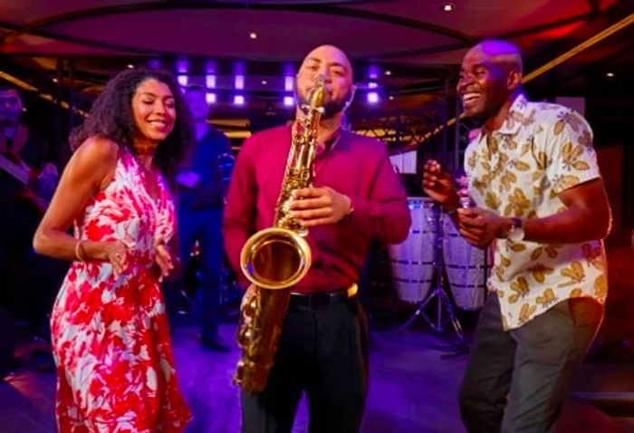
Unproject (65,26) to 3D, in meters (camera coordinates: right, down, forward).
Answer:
(-2.87, -2.17, 7.47)

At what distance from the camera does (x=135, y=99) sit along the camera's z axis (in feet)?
8.00

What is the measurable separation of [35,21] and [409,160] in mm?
6579

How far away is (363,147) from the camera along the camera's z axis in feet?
7.76

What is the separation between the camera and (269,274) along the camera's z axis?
7.02ft

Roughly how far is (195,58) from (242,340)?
7029mm

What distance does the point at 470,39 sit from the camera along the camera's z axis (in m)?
7.57

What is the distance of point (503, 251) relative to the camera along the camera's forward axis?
2.53 meters

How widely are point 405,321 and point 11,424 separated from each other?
4.62m

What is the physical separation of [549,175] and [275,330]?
109 centimetres

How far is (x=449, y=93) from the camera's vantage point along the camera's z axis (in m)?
10.5

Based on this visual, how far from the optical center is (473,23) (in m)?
6.99

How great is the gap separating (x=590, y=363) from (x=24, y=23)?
7.04 metres

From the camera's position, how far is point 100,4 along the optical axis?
6723 millimetres

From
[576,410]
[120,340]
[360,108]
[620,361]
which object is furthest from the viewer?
[360,108]

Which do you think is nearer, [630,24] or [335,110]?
[335,110]

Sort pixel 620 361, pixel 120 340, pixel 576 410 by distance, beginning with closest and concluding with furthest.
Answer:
pixel 120 340 < pixel 576 410 < pixel 620 361

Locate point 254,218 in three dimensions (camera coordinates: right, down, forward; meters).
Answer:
(-0.23, 0.01, 2.45)

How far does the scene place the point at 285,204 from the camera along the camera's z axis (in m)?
2.13

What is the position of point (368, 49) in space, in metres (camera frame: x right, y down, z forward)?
(0.65, -2.13, 8.34)

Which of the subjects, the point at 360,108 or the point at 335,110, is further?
the point at 360,108

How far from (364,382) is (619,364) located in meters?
4.49

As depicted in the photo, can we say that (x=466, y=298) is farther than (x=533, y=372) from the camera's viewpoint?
Yes
